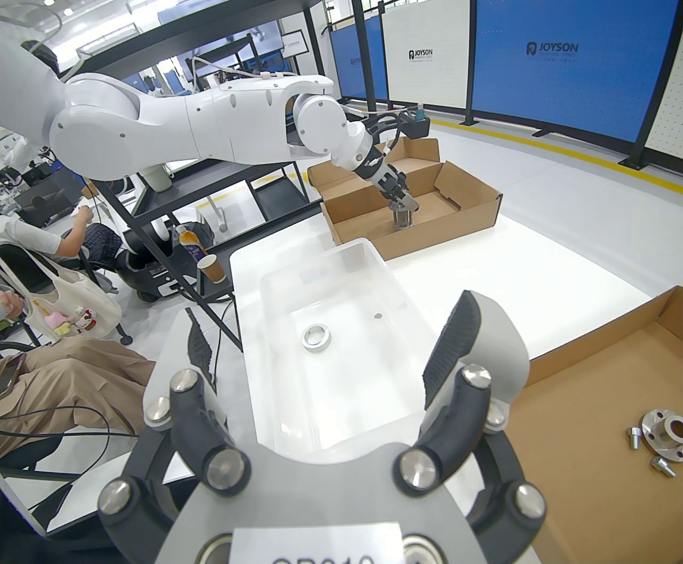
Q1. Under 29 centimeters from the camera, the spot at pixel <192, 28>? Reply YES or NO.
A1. NO

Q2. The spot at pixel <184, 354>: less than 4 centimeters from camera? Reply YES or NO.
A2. NO

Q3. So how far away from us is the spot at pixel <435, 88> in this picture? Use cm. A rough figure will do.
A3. Roughly 251 centimeters

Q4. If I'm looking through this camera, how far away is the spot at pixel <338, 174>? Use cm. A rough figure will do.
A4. Roughly 81 centimeters

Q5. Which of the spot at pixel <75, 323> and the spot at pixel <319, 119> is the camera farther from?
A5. The spot at pixel <75, 323>

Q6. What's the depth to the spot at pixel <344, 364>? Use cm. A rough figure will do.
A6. Roughly 38 centimeters

